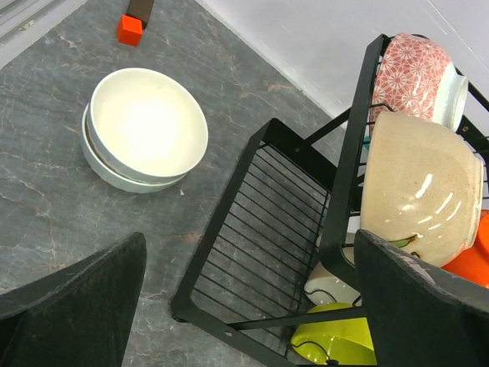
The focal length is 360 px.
[INFO] foreground pick, the white bowl at (147, 130) vs the beige bowl at (422, 188): the beige bowl
[INFO] the dish rack z distance from camera: 0.548 m
[INFO] the white bowl at (147, 130) width: 0.116 m
